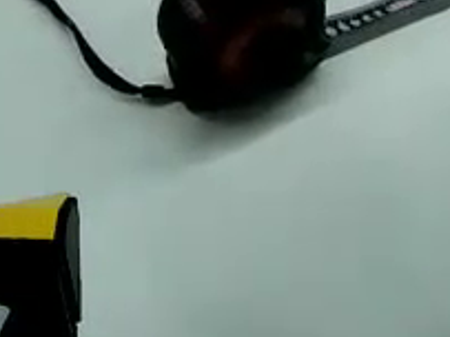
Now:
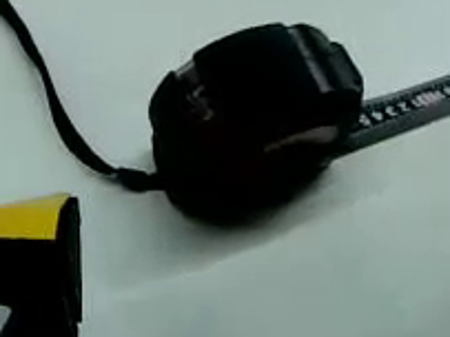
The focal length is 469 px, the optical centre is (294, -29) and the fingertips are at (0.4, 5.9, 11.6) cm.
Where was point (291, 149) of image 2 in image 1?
[272, 36]
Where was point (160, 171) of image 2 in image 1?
[174, 81]
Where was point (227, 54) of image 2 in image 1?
out of view
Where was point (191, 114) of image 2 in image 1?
[188, 18]
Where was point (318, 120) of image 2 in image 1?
[286, 4]
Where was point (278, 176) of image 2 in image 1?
[269, 69]
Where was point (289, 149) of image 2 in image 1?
[270, 36]
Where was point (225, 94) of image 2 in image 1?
[213, 1]
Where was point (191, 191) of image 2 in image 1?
[199, 91]
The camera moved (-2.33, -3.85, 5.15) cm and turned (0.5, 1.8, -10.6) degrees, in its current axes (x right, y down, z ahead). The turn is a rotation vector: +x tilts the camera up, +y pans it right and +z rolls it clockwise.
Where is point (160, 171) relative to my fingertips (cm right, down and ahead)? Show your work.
In image 1: (174, 81)
Lens distortion: too large to triangulate
Estimated depth ≈ 18.4 cm
Right of the camera ≈ -5.8 cm
Down from the camera ≈ 8.7 cm
From the fingertips = (right, down, depth) − fingertips = (-5.8, 8.7, 18.4) − (0.4, 5.9, 11.6) = (-6.2, 2.8, 6.8) cm
Would the fingertips close on that exact spot? no
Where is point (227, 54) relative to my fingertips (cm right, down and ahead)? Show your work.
In image 1: out of view, so can't triangulate
Estimated depth ≈ 16.1 cm
Right of the camera = (x − centre x) × depth ÷ focal length = (227 − 294) × 16.1 ÷ 469 = -2.3 cm
Down from the camera = (y − centre y) × depth ÷ focal length = (54 − (-29)) × 16.1 ÷ 469 = 2.8 cm
From the fingertips = (right, down, depth) − fingertips = (-2.3, 2.8, 16.1) − (0.4, 5.9, 11.6) = (-2.7, -3.1, 4.5) cm
Would the fingertips close on that exact spot? no
